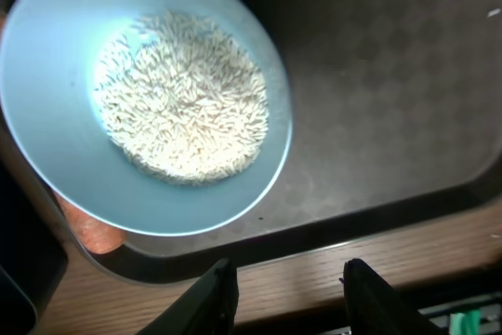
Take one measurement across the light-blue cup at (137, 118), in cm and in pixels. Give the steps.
Actual span: about 11.8 cm
Endpoints: (6, 118), (291, 118)
Span in the image = 291 - 6 = 285 px
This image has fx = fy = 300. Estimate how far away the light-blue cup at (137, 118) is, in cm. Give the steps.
Distance = focal length * actual span / span in the image = 300 * 11.8 / 285 = 12.4 cm
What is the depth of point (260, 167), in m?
0.157
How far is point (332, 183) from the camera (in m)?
0.200
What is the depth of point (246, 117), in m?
0.161
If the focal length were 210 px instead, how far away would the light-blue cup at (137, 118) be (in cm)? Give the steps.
Distance = focal length * actual span / span in the image = 210 * 11.8 / 285 = 8.7 cm
